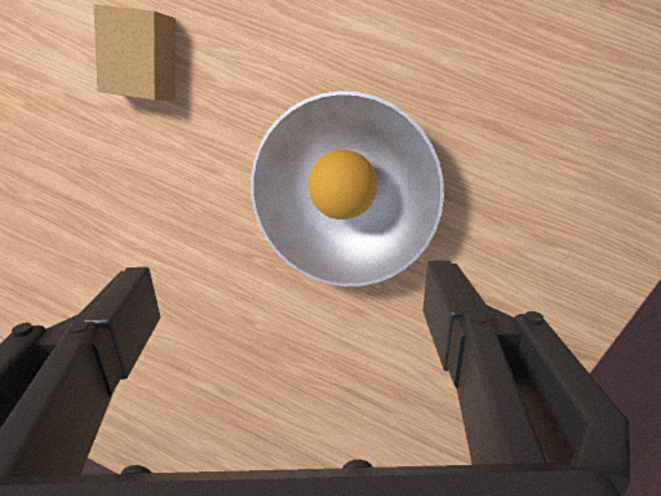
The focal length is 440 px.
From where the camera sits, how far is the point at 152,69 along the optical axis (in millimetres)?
429

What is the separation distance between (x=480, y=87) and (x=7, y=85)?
532 millimetres

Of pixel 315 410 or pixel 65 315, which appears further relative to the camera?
pixel 65 315

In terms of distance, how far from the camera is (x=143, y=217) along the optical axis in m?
0.526

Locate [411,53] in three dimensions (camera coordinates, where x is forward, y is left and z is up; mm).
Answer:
(406, -75, 181)

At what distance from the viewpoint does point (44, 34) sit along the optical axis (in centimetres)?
48.3

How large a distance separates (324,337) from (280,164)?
0.688 ft

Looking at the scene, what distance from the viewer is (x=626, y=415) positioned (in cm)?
114.3

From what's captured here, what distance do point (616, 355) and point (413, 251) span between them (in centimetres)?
97.0

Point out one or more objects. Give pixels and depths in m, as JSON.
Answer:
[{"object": "ball", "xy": [342, 185], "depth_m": 0.387}, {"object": "bowl", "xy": [393, 208], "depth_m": 0.449}, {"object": "box", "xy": [134, 52], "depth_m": 0.428}]

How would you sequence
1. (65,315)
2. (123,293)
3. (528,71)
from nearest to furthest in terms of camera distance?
(123,293), (528,71), (65,315)

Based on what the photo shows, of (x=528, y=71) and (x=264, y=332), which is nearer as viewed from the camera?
(x=528, y=71)

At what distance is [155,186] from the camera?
509 mm

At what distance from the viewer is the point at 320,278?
45.0 centimetres

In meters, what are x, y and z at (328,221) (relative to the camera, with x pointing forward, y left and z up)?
(0.470, 0.002, 0.028)

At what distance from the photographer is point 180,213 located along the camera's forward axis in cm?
51.3

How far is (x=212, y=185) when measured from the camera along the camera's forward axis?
1.616ft

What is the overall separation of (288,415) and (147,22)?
1.548 feet
